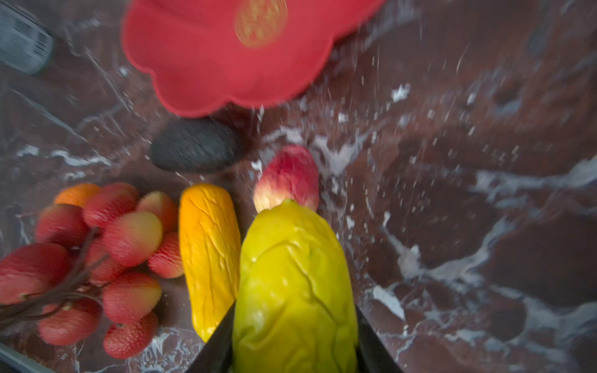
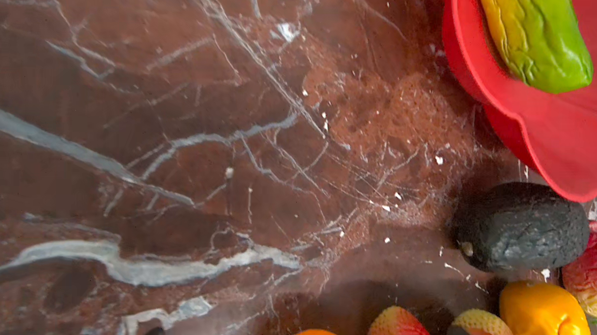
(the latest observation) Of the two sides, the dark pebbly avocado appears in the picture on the right.
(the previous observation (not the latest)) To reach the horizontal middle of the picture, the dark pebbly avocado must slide right.
